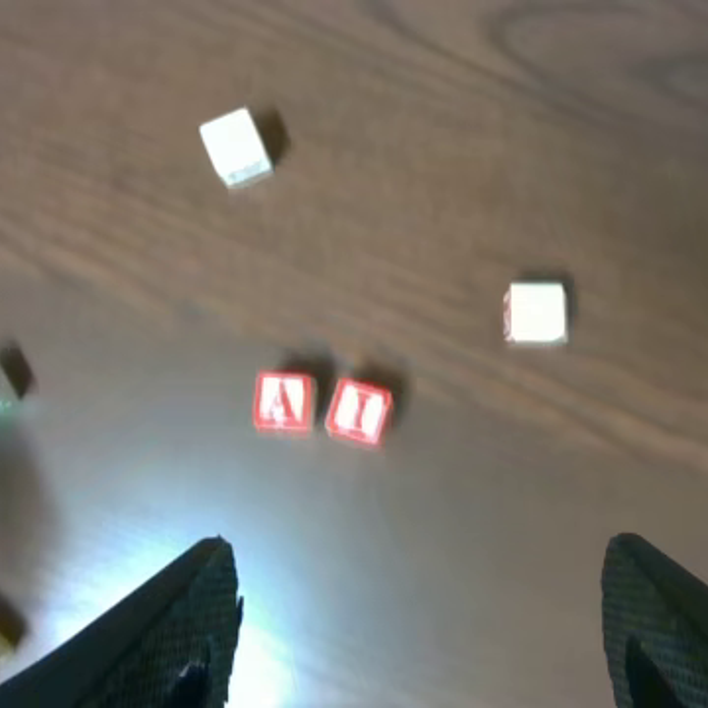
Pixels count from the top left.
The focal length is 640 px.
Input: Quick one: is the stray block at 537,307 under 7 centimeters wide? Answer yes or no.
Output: Yes.
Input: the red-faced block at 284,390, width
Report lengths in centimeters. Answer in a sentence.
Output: The real width of the red-faced block at 284,390 is roughly 3.3 centimeters.
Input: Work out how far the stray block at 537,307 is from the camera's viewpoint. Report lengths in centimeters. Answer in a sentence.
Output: The distance from the camera to the stray block at 537,307 is 36.4 centimeters.
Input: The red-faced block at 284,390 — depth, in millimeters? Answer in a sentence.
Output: The depth of the red-faced block at 284,390 is 358 millimeters.
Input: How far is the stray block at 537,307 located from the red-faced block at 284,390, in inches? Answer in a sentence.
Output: From the stray block at 537,307 to the red-faced block at 284,390 it is 5.9 inches.
